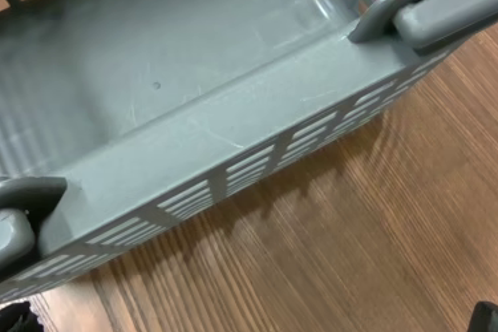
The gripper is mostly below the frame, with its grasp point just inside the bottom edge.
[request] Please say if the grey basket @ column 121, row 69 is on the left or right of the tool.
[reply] left
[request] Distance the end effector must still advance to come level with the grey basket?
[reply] 30.2 centimetres
